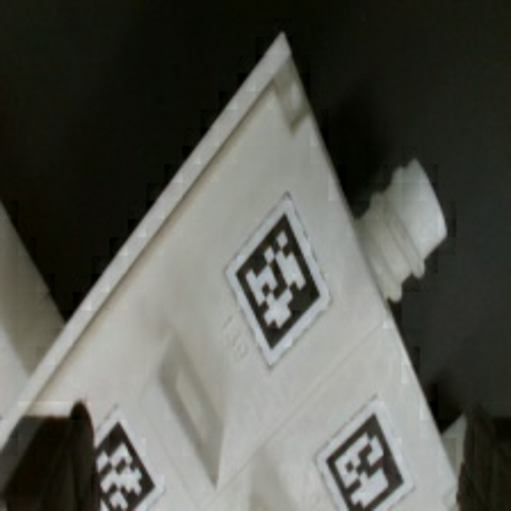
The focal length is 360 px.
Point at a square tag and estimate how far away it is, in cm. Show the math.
Location: (279, 286)
Edge pixels: (238, 297), (315, 263)
Size in the image = √((315 - 238)² + (297 - 263)²) = 84 px
Physical size ≈ 2.6 cm
Distance = focal length × physical size / size in the image = 360 × 2.6 / 84 = 11.1 cm
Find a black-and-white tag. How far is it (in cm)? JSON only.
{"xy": [126, 482], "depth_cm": 13.5}
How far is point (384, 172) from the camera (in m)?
0.165
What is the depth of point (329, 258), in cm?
11.3
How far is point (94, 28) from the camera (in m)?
0.160
